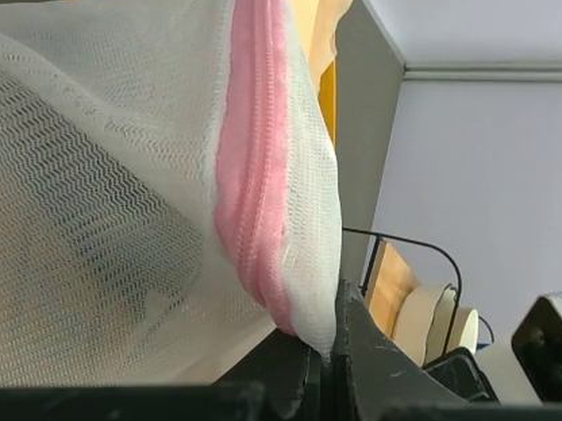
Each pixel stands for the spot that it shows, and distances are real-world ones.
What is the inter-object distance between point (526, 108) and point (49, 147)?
95.7 centimetres

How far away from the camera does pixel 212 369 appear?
13.4cm

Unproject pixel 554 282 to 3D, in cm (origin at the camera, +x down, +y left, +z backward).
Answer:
(11.8, -44.8, -82.4)

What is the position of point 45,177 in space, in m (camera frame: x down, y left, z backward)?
(-0.007, 0.051, -0.119)

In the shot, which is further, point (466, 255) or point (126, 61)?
point (466, 255)

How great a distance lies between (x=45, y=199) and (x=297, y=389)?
0.076m

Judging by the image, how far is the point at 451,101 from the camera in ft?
3.266

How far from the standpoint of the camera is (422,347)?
21.86 inches

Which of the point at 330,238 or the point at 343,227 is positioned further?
the point at 343,227

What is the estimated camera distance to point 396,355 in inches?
3.50

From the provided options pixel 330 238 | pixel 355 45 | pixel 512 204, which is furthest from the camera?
pixel 512 204

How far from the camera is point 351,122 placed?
32.26 inches

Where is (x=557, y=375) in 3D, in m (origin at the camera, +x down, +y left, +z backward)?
(0.071, -0.118, -0.213)

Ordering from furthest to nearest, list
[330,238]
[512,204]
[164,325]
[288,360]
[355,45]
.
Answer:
[512,204], [355,45], [164,325], [330,238], [288,360]

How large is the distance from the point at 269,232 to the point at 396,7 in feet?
2.835

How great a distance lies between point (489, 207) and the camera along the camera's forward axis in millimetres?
908

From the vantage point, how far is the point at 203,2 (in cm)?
12.5

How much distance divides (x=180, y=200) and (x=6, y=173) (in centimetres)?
4.3

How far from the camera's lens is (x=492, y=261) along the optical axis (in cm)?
88.0

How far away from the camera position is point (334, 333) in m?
0.099

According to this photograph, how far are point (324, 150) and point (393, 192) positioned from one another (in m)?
0.912

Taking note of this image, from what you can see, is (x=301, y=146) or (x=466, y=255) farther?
(x=466, y=255)

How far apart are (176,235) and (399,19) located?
87.5 cm
